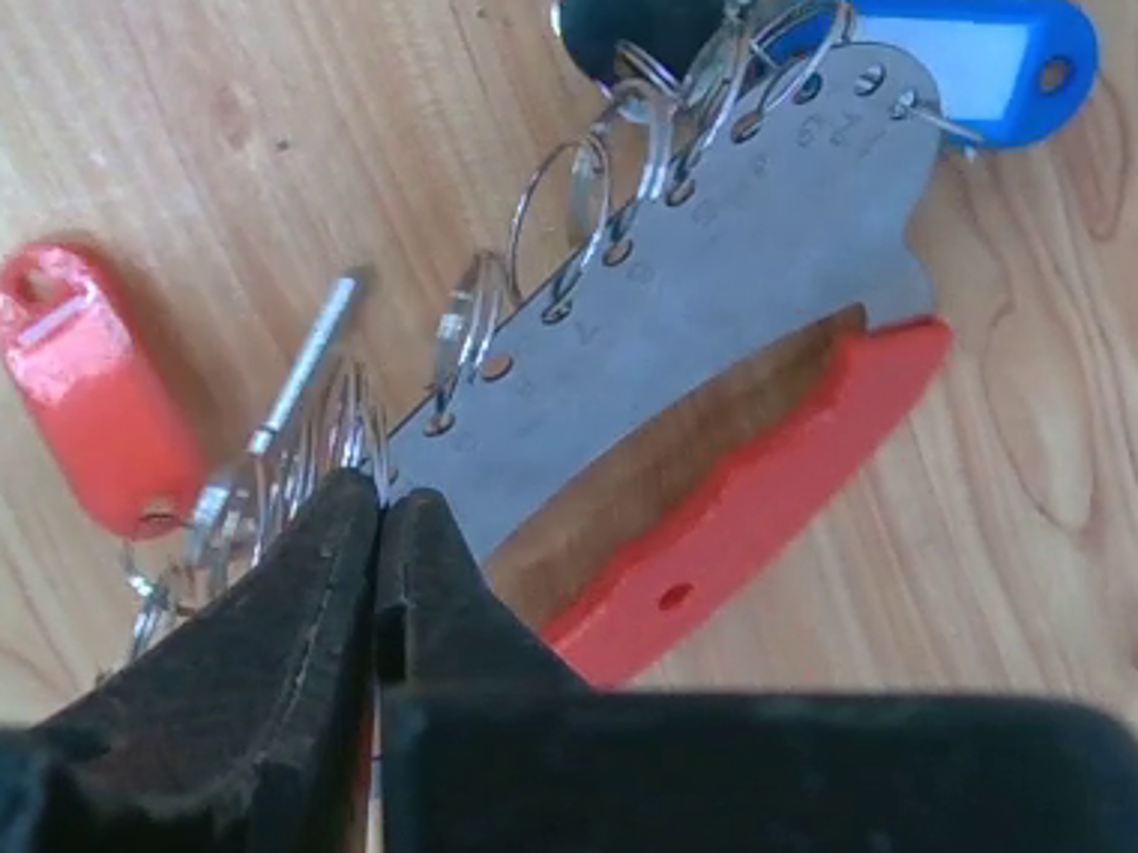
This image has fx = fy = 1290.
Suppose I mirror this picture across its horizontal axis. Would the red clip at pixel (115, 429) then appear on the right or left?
Left.
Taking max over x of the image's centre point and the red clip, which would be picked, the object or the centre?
The centre.
